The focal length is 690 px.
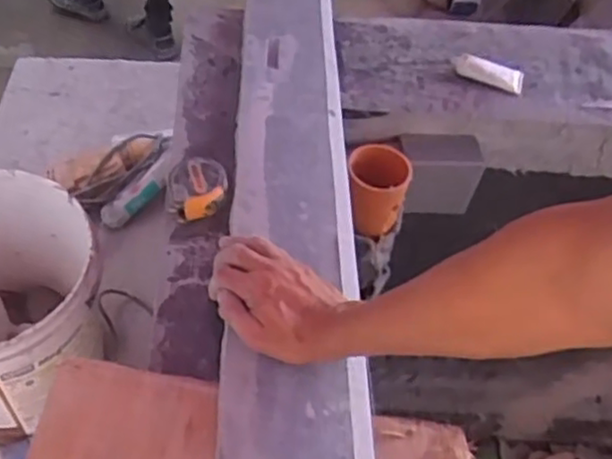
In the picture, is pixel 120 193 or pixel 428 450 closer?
pixel 428 450

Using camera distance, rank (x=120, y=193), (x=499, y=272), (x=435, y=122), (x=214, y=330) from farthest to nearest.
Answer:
(x=120, y=193)
(x=435, y=122)
(x=214, y=330)
(x=499, y=272)

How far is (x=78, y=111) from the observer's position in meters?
1.580

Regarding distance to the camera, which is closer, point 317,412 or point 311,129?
point 317,412

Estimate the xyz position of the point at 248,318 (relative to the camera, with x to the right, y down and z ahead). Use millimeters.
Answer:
(-57, 84, 659)

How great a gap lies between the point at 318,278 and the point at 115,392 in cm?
22.5

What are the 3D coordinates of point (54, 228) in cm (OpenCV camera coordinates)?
(-39.6, -0.1, 103.9)

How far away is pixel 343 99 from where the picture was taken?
3.272 ft

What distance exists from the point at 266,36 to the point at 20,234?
0.493 meters

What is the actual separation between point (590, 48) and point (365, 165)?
1.440 ft

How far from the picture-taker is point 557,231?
17.37 inches

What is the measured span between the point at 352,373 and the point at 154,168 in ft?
2.605

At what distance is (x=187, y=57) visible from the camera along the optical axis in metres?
1.009

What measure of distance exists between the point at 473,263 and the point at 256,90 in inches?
20.46

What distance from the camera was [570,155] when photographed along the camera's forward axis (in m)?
1.137

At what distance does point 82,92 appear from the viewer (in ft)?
5.273

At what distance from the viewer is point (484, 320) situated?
490mm

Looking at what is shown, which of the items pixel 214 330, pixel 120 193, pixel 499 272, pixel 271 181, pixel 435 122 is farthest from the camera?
pixel 120 193

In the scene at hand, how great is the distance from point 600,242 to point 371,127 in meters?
0.670

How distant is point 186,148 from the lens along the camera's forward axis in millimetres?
901

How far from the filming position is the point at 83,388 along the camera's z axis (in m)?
0.641

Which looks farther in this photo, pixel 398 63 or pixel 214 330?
pixel 398 63

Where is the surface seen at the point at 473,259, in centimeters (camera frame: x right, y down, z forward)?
(11.2, 2.0, 50.4)
